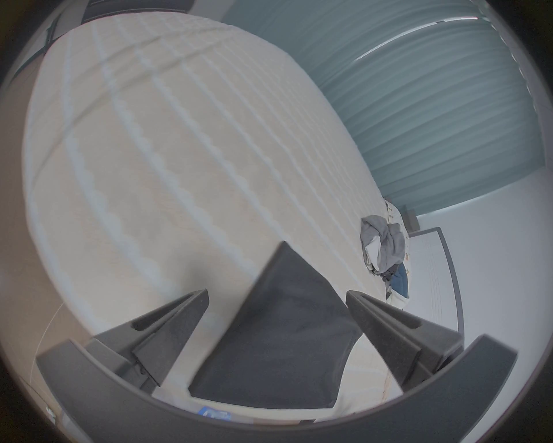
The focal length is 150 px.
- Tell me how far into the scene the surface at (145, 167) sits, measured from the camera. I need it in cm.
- 13 cm
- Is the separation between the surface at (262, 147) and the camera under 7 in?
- no
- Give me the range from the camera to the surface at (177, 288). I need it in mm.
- 125 mm
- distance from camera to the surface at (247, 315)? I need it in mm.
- 155 mm
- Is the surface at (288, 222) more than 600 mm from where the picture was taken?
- no
